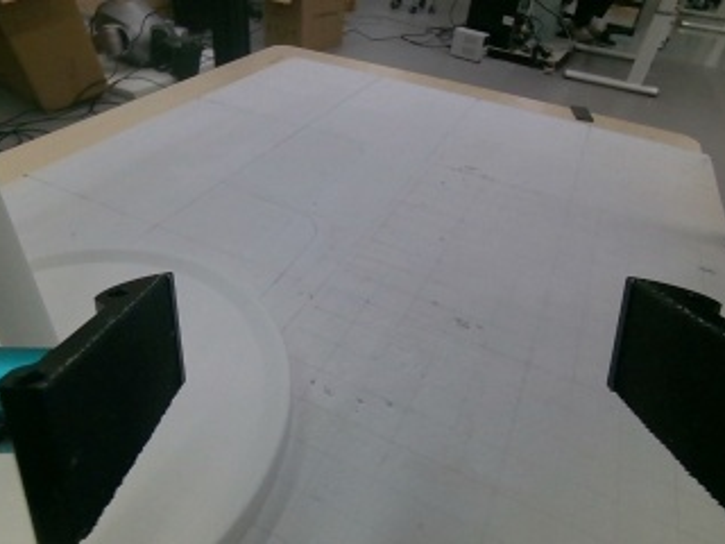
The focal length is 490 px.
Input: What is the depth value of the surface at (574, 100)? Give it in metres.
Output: Its depth is about 2.540 m.
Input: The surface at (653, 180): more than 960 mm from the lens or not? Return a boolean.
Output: false
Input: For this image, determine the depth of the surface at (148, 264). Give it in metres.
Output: Somewhere near 0.283 m.
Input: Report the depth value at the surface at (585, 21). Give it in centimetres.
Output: The camera is 315.1 cm from the surface at (585, 21).
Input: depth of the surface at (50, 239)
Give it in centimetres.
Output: 30.8 cm from the camera.
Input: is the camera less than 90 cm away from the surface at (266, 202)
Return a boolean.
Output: true
